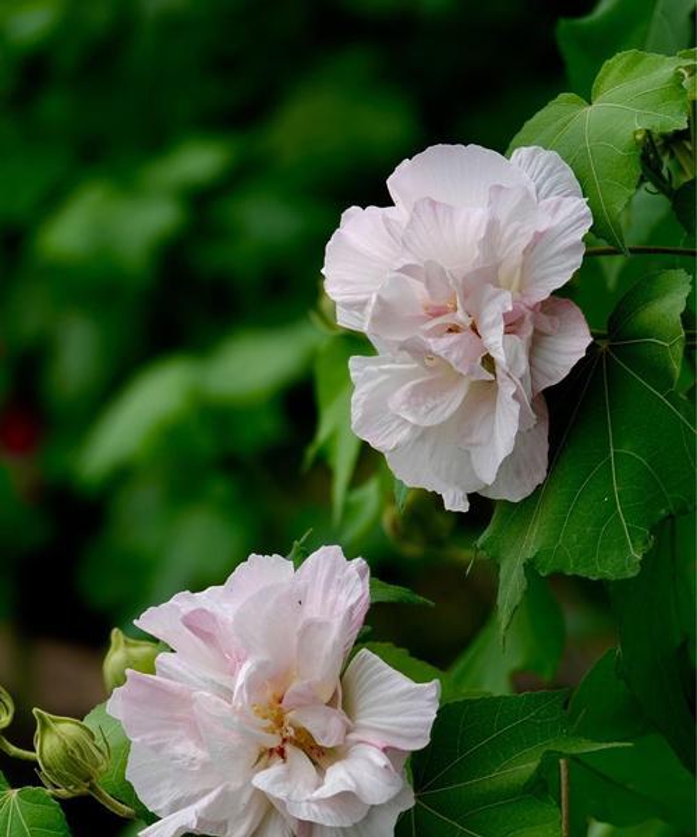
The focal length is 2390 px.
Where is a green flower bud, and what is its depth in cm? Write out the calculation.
Pixel: (69, 753)
Endpoints: (36, 709), (89, 790)
Apparent size = sqrt((89 - 36)^2 + (790 - 709)^2) = 97 px
True size: about 2.8 cm
Depth = focal length * true size / apparent size = 2390 * 2.8 / 97 = 69.0 cm
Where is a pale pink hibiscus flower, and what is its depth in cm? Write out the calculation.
Pixel: (463, 315)
Endpoints: (449, 508), (474, 145)
Apparent size = sqrt((474 - 449)^2 + (508 - 145)^2) = 364 px
True size: about 10.4 cm
Depth = focal length * true size / apparent size = 2390 * 10.4 / 364 = 68.3 cm
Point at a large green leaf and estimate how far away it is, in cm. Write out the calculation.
Pixel: (611, 130)
Endpoints: (580, 183), (655, 55)
Apparent size = sqrt((655 - 580)^2 + (183 - 55)^2) = 148 px
True size: about 4.4 cm
Depth = focal length * true size / apparent size = 2390 * 4.4 / 148 = 71.1 cm
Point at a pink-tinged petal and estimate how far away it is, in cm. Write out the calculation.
Pixel: (452, 176)
Endpoints: (388, 183), (517, 169)
Apparent size = sqrt((517 - 388)^2 + (183 - 169)^2) = 130 px
True size: about 3.8 cm
Depth = focal length * true size / apparent size = 2390 * 3.8 / 130 = 69.9 cm
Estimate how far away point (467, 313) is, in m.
0.683
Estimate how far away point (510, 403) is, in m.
0.673
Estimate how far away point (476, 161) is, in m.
0.690
